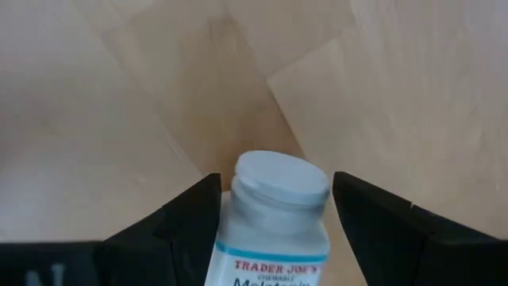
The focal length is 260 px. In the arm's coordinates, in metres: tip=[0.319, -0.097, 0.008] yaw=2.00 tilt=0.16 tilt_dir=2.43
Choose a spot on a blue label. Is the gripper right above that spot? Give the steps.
Blue label: at (273, 255)
Going straight down, the gripper lands at: (278, 187)
Gap right in the image: about -0.006 m
Gap up in the image: about -0.016 m
Image right, in the arm's axes = (cos(yaw), sin(yaw)) = (cos(2.00), sin(2.00)) = (-0.416, 0.909)
Image up, in the arm's axes = (-sin(yaw), cos(yaw)) = (-0.909, -0.416)
Move = gap right * image right + gap up * image up = -0.006 * (-0.416, 0.909) + (-0.016) * (-0.909, -0.416) = (0.017, 0.001) m
Target = tip + move = (0.319, -0.097) + (0.017, 0.001) = (0.336, -0.096) m
Distance to move = sqrt(0.017^2 + 0.001^2) = 0.017 m
Lined up (within 0.02 m)? 0.017 < 0.02, so yes
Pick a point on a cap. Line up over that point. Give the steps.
Cap: at (283, 176)
Going straight down, the gripper lands at: (278, 187)
Gap right in the image: about 0.000 m
Gap up in the image: about 0.008 m
Image right, in the arm's axes = (cos(yaw), sin(yaw)) = (cos(2.00), sin(2.00)) = (-0.416, 0.909)
Image up, in the arm's axes = (-sin(yaw), cos(yaw)) = (-0.909, -0.416)
Move = gap right * image right + gap up * image up = 0.000 * (-0.416, 0.909) + 0.008 * (-0.909, -0.416) = (-0.007, -0.003) m
Target = tip + move = (0.319, -0.097) + (-0.007, -0.003) = (0.312, -0.100) m
Distance to move = sqrt((-0.007)^2 + (-0.003)^2) = 0.008 m
Lined up before moving (within 0.02 m)? 0.008 < 0.02, so yes
